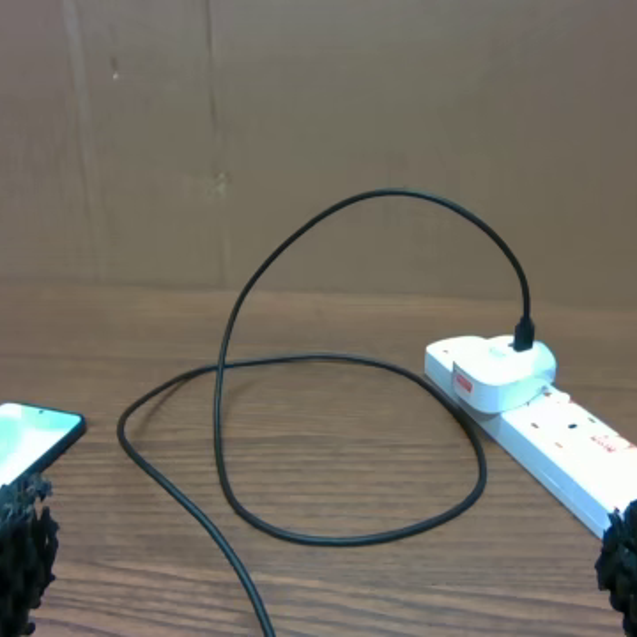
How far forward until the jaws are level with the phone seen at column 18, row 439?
9.6in
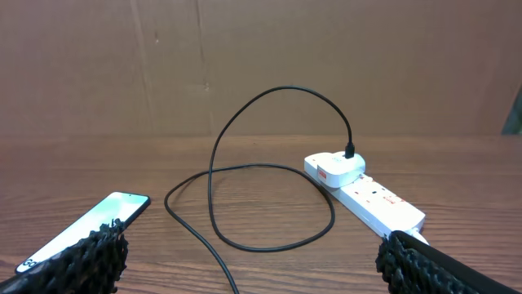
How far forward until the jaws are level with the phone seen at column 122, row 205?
10.0in
